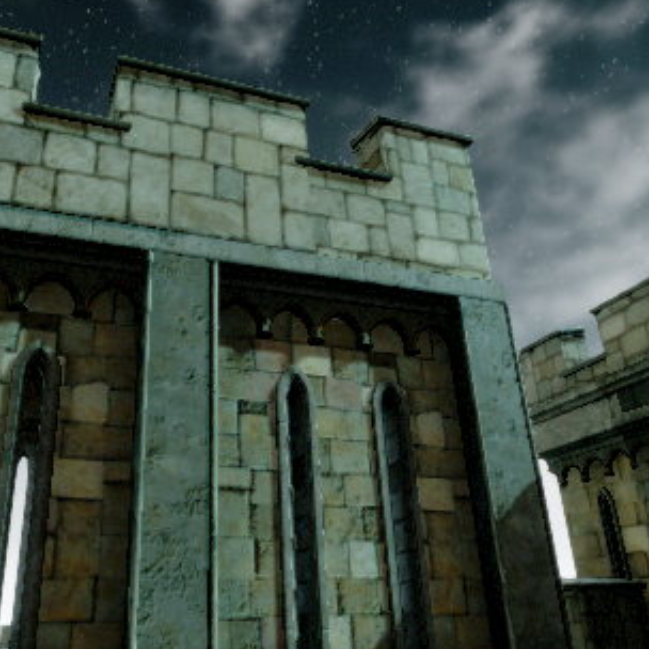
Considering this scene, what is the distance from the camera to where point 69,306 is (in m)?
5.64

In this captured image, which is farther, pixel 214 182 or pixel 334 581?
pixel 214 182

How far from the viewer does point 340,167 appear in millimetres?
7233

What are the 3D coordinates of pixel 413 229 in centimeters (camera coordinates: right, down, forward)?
(90, -100, 736)

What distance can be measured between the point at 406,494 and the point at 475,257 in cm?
274

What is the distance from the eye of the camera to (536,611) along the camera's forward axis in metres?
6.08

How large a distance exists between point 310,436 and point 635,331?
747 cm

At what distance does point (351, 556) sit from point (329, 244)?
2.94 meters

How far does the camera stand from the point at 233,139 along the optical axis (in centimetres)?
683

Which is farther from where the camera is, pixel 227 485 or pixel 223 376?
pixel 223 376

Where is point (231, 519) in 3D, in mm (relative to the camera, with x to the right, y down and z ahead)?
(-779, 1596, 5512)

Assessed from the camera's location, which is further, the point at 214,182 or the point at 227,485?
the point at 214,182

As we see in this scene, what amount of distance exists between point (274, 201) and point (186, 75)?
1.60 meters

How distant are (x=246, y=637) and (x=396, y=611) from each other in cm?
131

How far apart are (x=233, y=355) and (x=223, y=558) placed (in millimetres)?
1749

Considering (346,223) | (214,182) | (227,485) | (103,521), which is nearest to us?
(103,521)

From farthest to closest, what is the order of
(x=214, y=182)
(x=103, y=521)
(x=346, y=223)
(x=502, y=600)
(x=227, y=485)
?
1. (x=346, y=223)
2. (x=214, y=182)
3. (x=502, y=600)
4. (x=227, y=485)
5. (x=103, y=521)

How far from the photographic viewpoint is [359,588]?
226 inches

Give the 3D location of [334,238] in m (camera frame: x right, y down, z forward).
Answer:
(0.06, -0.86, 6.88)

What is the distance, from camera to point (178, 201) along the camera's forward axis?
20.6ft

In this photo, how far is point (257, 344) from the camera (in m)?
6.25

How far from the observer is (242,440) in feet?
19.1

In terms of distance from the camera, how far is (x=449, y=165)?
7998mm
